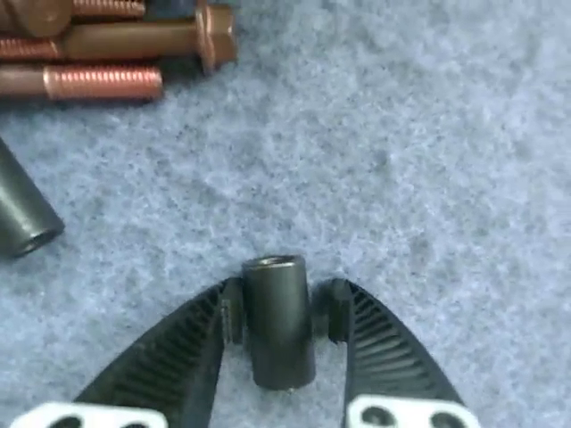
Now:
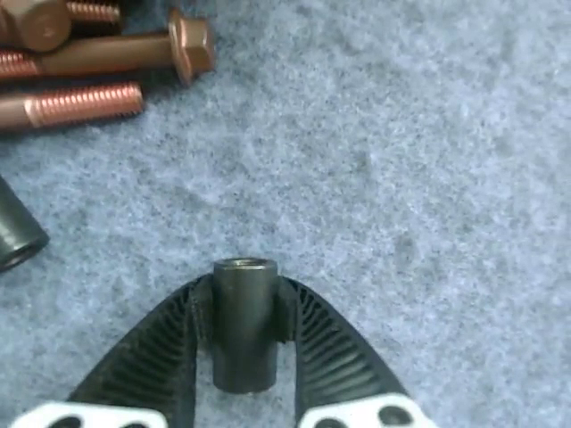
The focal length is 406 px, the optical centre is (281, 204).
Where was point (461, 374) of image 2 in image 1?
[469, 376]
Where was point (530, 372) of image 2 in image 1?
[536, 376]
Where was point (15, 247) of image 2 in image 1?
[32, 234]
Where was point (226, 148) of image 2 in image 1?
[245, 142]
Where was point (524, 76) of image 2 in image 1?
[546, 81]
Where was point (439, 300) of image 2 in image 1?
[451, 302]
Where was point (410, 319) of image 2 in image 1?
[422, 320]
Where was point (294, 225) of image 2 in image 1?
[311, 222]
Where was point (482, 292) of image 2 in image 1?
[494, 295]
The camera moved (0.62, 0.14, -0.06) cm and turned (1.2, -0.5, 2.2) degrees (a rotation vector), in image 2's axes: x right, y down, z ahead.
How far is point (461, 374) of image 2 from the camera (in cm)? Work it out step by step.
Match in image 1: (469, 376)
Lens distortion: small
With the camera's turn undone = (469, 376) rotated by (-1.2, 0.5, -2.2) degrees = (482, 379)
Disparity in x = 482 - 461 = 21 px
Pixels from centre = 482 - 281 = 201 px
Depth = (focal length * move right - pixels from centre * move ahead) / disparity = (406 * 0.62 - 201 * (-0.06)) / 21 = (251.72 - (-12.06)) / 21 = 263.78 / 21 = 12.6 cm
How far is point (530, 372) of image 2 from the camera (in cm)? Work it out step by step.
Match in image 1: (536, 376)
Lens distortion: small
With the camera's turn undone = (536, 376) rotated by (-1.2, 0.5, -2.2) degrees = (550, 377)
Disparity in x = 550 - 530 = 20 px
Pixels from centre = 550 - 281 = 269 px
Depth = (focal length * move right - pixels from centre * move ahead) / disparity = (406 * 0.62 - 269 * (-0.06)) / 20 = (251.72 - (-16.14)) / 20 = 267.86 / 20 = 13.4 cm
